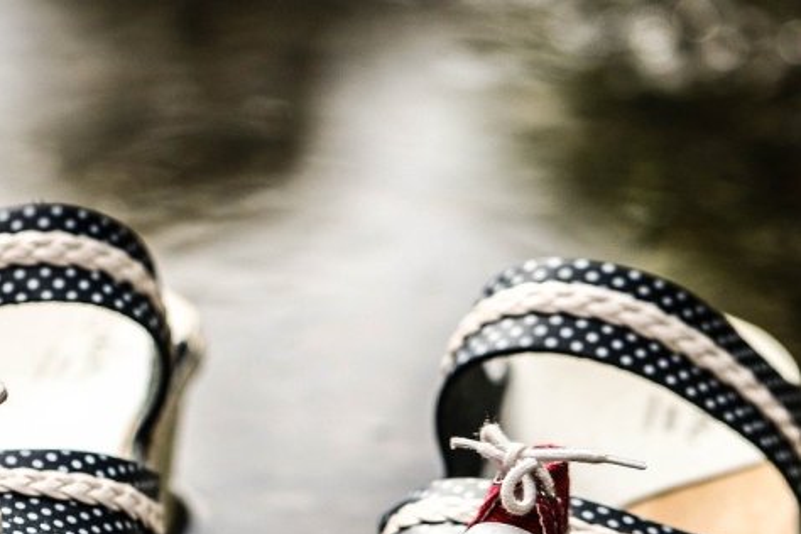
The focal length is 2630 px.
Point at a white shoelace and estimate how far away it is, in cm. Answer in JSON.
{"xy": [528, 465], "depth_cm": 55.8}
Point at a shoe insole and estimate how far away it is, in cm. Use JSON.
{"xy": [36, 370], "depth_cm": 71.6}
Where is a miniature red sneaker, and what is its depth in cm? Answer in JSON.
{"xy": [519, 521], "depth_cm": 55.5}
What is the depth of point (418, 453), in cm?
74.4
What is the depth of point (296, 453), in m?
0.741
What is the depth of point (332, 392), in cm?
78.2
